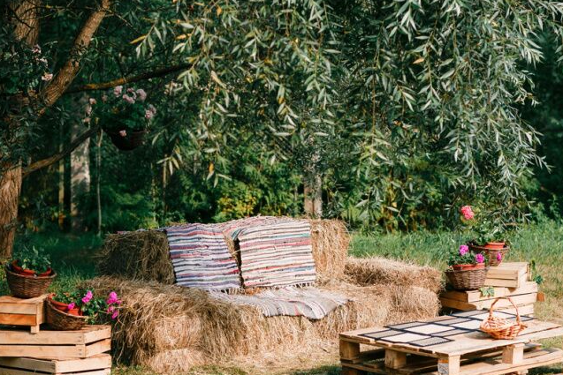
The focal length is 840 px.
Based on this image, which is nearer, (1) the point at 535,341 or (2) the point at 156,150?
(1) the point at 535,341

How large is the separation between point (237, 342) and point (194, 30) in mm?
3133

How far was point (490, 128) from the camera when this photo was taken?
5123 millimetres

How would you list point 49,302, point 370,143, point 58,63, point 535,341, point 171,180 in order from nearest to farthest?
point 370,143, point 49,302, point 535,341, point 58,63, point 171,180

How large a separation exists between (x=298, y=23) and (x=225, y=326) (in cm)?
295

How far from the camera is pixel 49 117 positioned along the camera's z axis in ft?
28.5

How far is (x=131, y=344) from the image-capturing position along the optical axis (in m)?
6.62

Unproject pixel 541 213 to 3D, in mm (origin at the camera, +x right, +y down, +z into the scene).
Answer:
(4407, 435, 14184)

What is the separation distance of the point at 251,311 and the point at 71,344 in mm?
1564

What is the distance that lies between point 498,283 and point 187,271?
2.98m

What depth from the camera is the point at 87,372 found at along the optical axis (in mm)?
6165

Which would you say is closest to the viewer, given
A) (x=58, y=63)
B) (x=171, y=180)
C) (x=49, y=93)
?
(x=49, y=93)

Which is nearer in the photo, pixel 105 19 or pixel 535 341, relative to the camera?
pixel 535 341

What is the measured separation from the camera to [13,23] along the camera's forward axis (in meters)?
8.68

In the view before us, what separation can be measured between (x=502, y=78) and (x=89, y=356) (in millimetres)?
3546

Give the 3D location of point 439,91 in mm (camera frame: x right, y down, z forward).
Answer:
(967, -588, 5117)

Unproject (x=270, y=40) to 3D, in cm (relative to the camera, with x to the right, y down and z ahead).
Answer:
(-7, -87, 493)

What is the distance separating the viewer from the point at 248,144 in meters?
5.68

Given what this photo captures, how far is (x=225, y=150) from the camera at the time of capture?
212 inches

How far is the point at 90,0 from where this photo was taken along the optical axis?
894 centimetres

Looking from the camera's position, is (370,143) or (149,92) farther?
(149,92)

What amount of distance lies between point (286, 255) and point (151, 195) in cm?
648

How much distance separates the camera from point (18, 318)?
20.6ft
